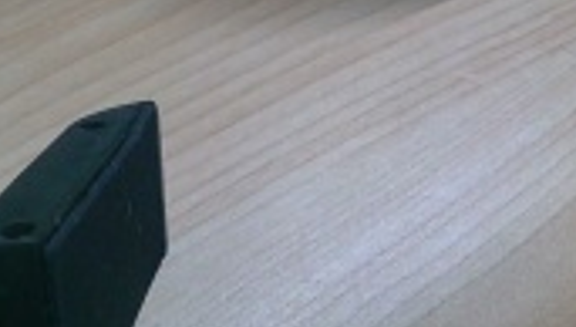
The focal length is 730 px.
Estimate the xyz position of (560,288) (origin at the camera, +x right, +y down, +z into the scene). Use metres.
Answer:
(0.057, 0.026, 0.151)

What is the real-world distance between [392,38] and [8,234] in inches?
5.75

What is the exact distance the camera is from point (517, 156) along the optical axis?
0.567 feet

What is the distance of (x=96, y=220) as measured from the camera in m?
0.078

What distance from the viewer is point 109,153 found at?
0.278ft

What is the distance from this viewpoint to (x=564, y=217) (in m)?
0.162

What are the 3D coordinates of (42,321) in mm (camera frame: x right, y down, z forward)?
(-22, 14, 70)

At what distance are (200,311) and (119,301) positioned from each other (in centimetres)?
6.5

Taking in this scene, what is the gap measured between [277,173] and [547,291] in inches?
2.52

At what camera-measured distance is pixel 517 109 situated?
182 mm

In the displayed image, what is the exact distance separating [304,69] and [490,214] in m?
0.061

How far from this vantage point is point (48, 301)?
6.9cm

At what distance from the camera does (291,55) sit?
0.637 ft

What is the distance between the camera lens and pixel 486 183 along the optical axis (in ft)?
0.552

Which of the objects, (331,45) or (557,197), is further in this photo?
(331,45)

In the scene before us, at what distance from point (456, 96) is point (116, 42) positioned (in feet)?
0.299

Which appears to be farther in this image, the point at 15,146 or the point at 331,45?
the point at 331,45

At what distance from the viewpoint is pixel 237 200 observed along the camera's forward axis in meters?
0.165

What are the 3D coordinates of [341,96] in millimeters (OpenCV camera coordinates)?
(14, -17, 185)

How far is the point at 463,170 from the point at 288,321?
0.183 feet
